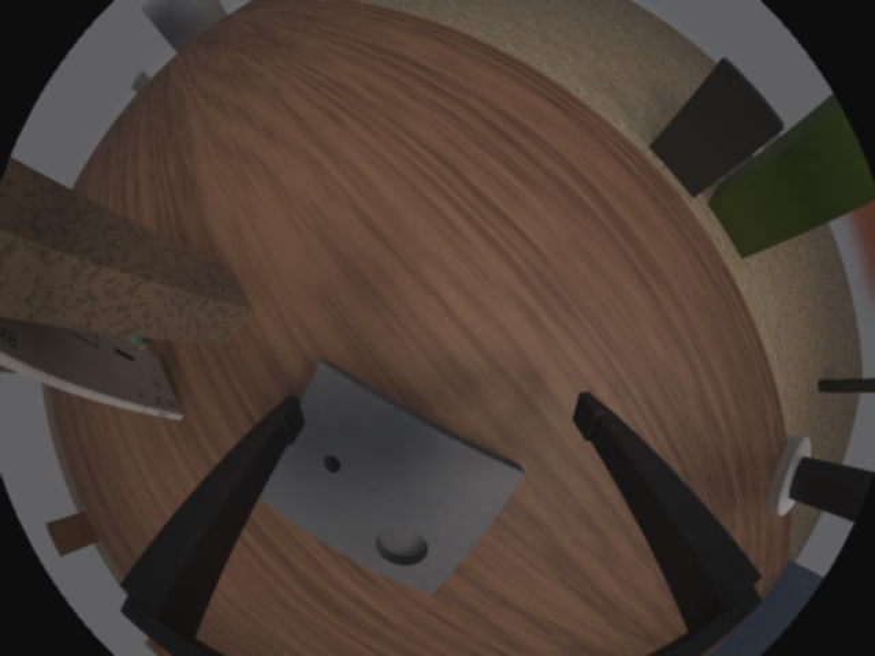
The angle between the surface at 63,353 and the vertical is 24 degrees.
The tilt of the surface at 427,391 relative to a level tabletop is 0 degrees.
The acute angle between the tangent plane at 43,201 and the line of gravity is 0 degrees.
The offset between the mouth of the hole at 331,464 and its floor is 1 centimetre.
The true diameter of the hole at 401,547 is 3 centimetres.
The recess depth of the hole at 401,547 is 1 centimetre.
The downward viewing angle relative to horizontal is 83 degrees.
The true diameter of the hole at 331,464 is 1 centimetre.
